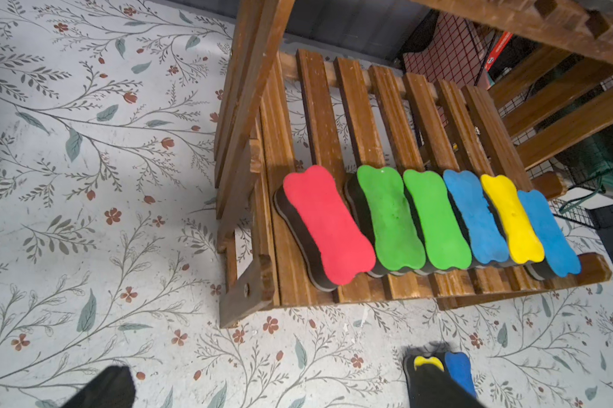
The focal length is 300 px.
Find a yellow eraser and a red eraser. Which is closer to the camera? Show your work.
Yellow eraser: pixel (524, 244), depth ≈ 21.3 cm
Red eraser: pixel (348, 255), depth ≈ 16.6 cm
Compare the depths: 16.6 < 21.3
Closer to the camera: red eraser
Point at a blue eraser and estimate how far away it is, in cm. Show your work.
Pixel: (489, 246)
Edge pixels: (459, 172), (495, 261)
Span in the image = sqrt((495 - 459)^2 + (261 - 172)^2) = 96 px
Real span ≈ 6.6 cm
Distance = focal length * real span / span in the image = 300 * 6.6 / 96 = 20.6 cm
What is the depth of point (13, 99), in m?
0.324
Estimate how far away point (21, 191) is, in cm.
29.2
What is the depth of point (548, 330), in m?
0.423
